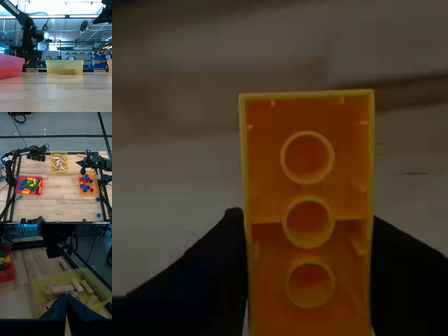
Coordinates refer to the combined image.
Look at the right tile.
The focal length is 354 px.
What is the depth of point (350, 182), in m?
0.086
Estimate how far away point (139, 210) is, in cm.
17.5
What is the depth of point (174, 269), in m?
0.067
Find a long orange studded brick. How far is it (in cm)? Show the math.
Location: (306, 187)
Endpoints: (245, 225), (373, 225)
Apparent size = 373 - 245 = 128 px
Physical size ≈ 3.1 cm
Distance = focal length · physical size / apparent size = 354 · 3.1 / 128 = 8.6 cm
